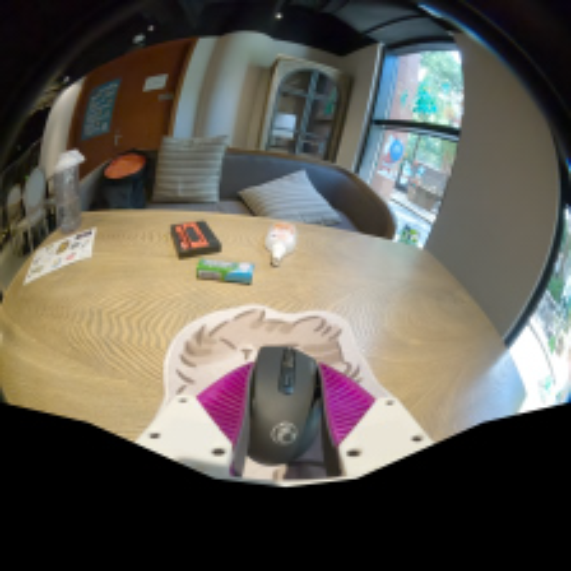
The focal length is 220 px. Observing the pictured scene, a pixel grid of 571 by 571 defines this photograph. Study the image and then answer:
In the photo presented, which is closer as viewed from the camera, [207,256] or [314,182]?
[207,256]

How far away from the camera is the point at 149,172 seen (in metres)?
1.071

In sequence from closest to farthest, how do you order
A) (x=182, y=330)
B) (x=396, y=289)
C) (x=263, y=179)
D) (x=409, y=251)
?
1. (x=182, y=330)
2. (x=396, y=289)
3. (x=409, y=251)
4. (x=263, y=179)

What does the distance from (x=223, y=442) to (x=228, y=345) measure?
176mm

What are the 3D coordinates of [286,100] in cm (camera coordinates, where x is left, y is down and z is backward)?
(-0.8, -188.3, -169.1)

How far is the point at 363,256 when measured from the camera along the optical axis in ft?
1.648

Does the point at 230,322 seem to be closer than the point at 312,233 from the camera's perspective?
Yes

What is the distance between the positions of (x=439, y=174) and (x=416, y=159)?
0.282 m

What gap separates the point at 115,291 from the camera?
0.849 feet

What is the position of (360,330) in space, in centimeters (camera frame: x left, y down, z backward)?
(-10.6, 6.4, -30.1)

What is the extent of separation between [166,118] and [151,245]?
8.721 ft

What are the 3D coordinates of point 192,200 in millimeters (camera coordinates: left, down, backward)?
(547, -495, -1161)

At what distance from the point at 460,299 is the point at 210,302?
22.80 inches

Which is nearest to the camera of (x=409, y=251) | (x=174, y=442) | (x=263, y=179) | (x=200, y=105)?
(x=174, y=442)

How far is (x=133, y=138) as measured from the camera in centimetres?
179.1

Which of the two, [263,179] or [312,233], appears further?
[263,179]

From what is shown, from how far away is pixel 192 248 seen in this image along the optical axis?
1.176 feet

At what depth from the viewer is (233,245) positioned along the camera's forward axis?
1.375 feet

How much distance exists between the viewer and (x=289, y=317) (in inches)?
11.62

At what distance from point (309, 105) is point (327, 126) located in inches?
20.70

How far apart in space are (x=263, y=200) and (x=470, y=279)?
3.737ft

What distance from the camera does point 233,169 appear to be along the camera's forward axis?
3.959 feet

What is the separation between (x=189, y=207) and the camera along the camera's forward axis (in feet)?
3.679
